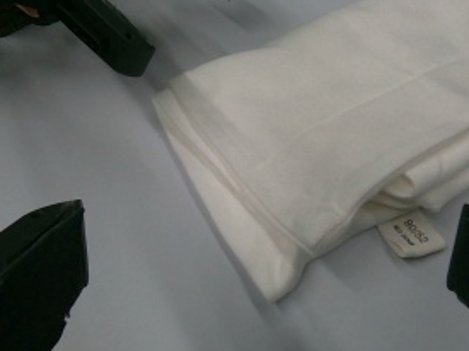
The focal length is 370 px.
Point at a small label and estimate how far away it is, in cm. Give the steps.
Location: (411, 234)
Opposite edges: (390, 245), (434, 227)
Size in the image = √((434 − 390)² + (245 − 227)²) = 48 px
True size ≈ 2.2 cm
Depth = focal length × true size ÷ size in the image = 370 × 2.2 ÷ 48 = 17.0 cm
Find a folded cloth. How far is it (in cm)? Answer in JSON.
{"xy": [379, 115], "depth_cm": 17.2}
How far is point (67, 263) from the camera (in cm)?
6.9
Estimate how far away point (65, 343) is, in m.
0.17
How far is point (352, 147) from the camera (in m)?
0.16
